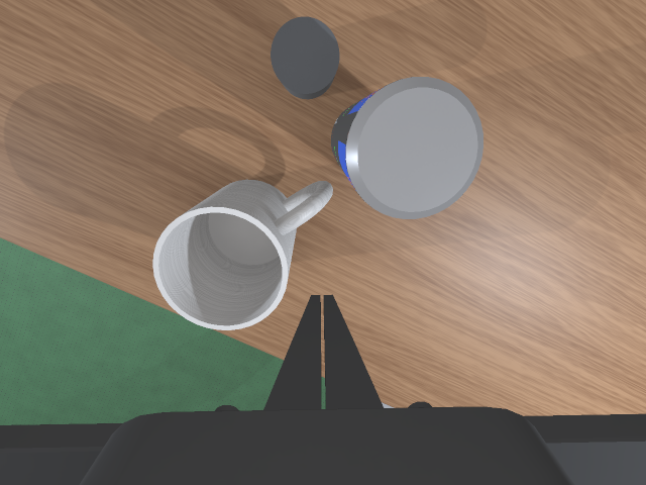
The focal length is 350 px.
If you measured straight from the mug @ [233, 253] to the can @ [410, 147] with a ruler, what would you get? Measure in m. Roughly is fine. 0.19 meters
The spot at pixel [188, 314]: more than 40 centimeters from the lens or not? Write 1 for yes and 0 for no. 0
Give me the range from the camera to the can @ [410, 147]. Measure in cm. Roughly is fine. 13 centimeters
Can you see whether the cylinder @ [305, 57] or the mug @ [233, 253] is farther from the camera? the mug
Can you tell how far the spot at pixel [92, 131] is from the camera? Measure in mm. 249 millimeters
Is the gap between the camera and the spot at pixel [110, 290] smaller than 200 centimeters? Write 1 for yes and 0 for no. 1
